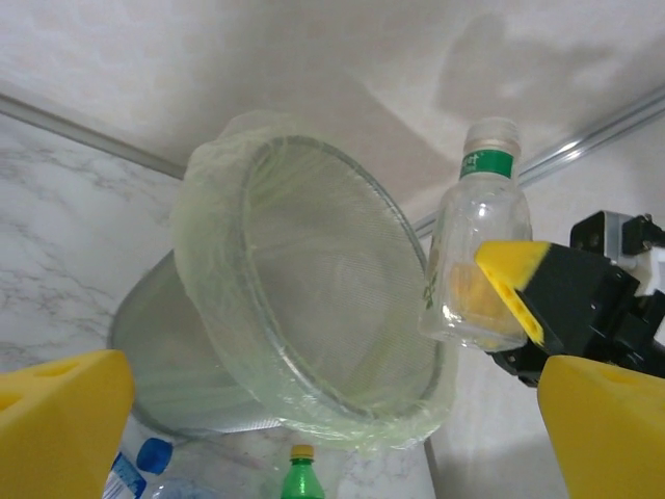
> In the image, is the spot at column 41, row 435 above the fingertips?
no
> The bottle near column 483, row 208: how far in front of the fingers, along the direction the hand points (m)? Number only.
0.176
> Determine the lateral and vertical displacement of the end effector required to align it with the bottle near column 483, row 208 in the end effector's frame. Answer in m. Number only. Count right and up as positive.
+0.095, -0.035
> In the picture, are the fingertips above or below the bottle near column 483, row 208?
below
